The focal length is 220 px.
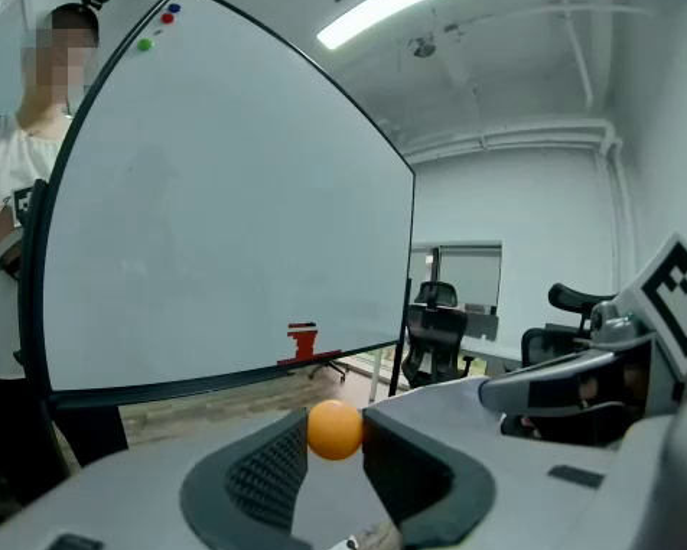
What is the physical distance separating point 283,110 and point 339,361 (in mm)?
3107

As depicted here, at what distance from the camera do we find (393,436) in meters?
0.07

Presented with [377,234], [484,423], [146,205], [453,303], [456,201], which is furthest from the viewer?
[456,201]

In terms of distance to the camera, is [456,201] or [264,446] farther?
[456,201]

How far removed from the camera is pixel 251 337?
1.411 feet

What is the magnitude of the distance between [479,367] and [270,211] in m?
2.59

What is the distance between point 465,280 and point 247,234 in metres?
2.46

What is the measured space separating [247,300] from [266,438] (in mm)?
403

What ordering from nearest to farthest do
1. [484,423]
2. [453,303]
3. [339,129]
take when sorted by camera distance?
[484,423], [339,129], [453,303]

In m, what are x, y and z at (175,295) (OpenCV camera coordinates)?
(-0.287, 0.028, 0.313)

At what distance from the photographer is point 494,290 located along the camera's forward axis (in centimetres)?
207.8

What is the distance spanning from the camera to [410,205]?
1.06m

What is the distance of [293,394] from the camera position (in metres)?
1.90

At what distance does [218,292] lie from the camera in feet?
1.23

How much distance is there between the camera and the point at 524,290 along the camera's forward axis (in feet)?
5.86

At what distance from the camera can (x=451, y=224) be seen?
2424 mm

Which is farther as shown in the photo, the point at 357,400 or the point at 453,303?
the point at 357,400

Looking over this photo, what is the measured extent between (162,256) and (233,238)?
13.6 centimetres

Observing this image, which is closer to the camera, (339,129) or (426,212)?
(339,129)

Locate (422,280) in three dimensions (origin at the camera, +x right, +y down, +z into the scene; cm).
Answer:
(97.3, 6.0, 262.7)

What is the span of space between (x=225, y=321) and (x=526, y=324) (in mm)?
2415

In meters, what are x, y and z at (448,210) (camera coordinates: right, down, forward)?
(1.244, -0.794, 2.468)

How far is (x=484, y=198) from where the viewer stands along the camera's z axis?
86.14 inches
